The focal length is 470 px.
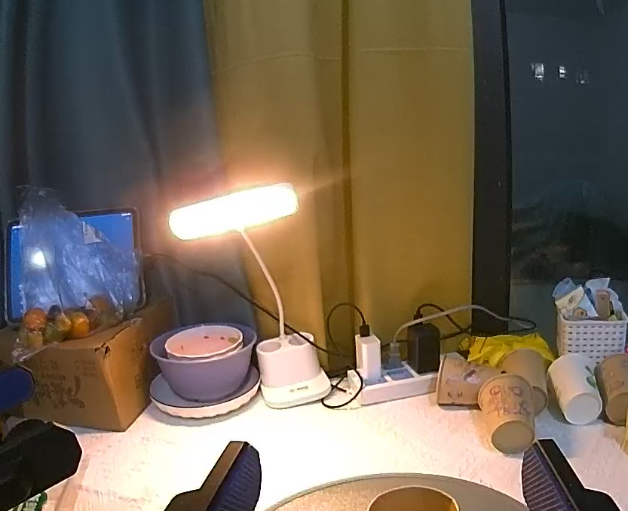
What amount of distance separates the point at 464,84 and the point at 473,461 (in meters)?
0.485

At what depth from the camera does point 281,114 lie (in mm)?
621

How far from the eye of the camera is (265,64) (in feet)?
1.981

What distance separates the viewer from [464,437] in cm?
52.3

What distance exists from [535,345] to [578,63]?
0.495m

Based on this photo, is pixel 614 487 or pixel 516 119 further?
pixel 516 119

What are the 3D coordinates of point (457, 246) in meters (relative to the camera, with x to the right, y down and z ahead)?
(0.210, -0.016, 0.661)

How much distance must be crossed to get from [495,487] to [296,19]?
25.11 inches

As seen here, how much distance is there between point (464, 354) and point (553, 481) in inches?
25.58

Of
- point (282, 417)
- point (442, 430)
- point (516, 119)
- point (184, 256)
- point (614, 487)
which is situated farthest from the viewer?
point (184, 256)

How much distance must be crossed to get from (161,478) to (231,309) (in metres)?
0.315

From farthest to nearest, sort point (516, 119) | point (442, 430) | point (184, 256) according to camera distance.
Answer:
point (184, 256) → point (516, 119) → point (442, 430)

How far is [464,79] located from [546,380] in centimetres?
43.2

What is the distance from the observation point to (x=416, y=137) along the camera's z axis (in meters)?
0.620

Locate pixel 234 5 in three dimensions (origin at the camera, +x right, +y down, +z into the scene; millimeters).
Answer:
(-123, -355, 586)

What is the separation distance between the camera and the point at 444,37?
562mm

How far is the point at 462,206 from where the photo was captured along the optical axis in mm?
641

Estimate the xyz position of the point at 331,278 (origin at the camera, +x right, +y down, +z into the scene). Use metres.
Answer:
(0.026, 0.034, 0.707)

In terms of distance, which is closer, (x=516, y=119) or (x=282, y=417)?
(x=282, y=417)

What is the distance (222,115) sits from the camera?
0.638 metres

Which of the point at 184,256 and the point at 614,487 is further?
the point at 184,256

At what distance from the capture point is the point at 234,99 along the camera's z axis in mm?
625

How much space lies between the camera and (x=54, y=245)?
656 mm
